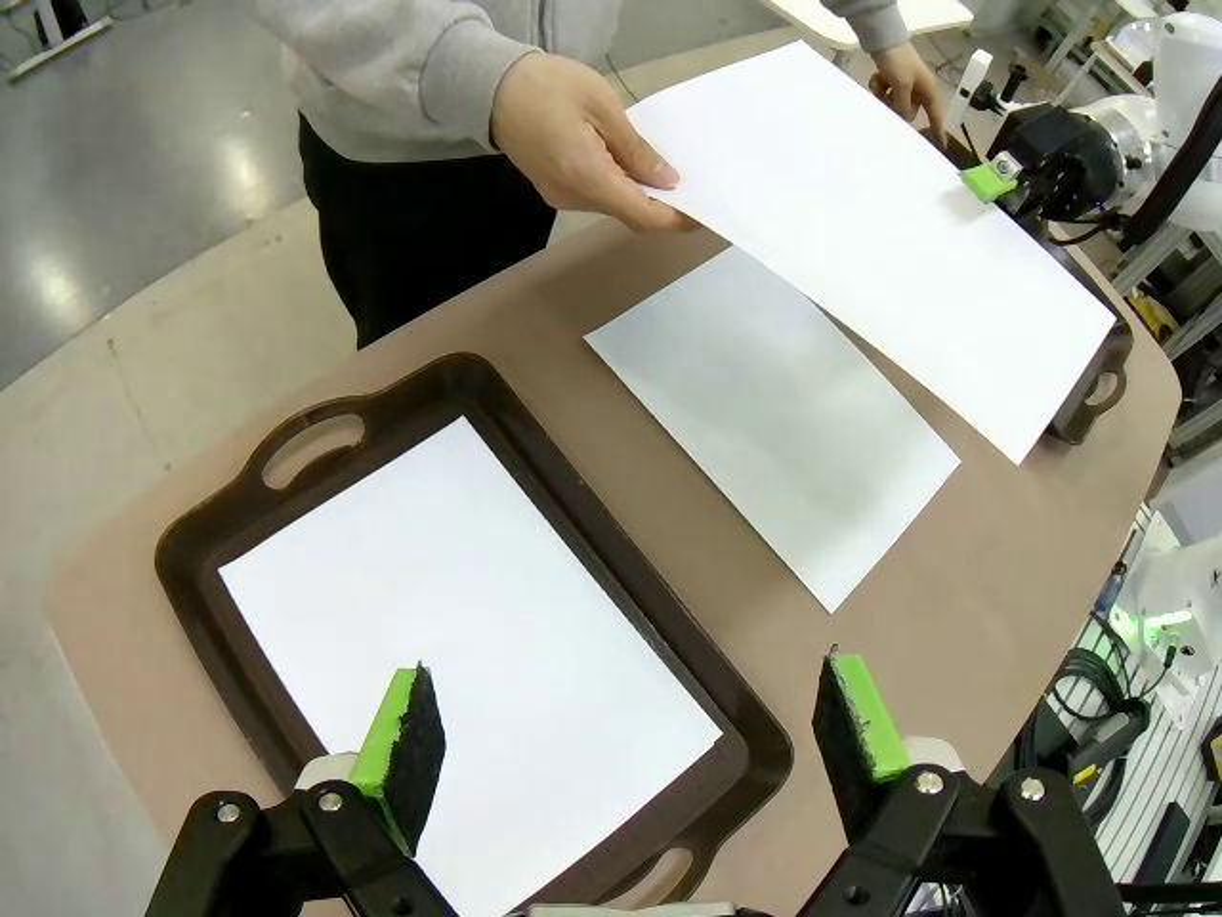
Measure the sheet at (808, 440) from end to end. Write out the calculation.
True size ≈ 29.3 cm
Edge pixels: (671, 286), (896, 538)
Apparent size = √((896 − 671)² + (538 − 286)²) = 338 px
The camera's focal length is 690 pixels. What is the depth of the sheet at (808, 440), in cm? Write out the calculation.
Distance = focal length × true size ÷ apparent size = 690 × 29.3 ÷ 338 = 59.8 cm
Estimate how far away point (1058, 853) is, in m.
0.07
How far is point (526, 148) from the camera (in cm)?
35.8
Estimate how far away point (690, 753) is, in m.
0.44
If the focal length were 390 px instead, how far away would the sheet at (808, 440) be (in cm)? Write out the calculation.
Distance = focal length × true size ÷ apparent size = 390 × 29.3 ÷ 338 = 33.8 cm
